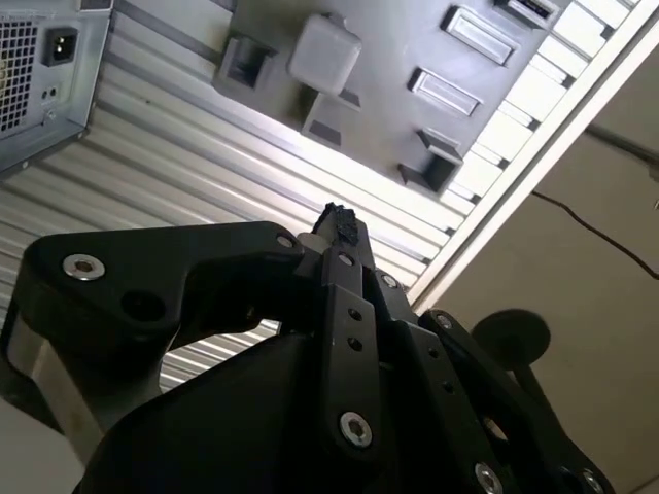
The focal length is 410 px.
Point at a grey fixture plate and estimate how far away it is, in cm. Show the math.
Position in the image: (440, 62)
Opposite edges: (218, 90), (508, 90)
Size in pixels = 508 - 218 = 290 px
Real size ≈ 23.1 cm
Distance from the camera = focal length · real size / size in pixels = 410 · 23.1 / 290 = 32.7 cm
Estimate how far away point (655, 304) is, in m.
1.512
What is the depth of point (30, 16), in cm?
21.9
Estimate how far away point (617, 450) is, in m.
2.006
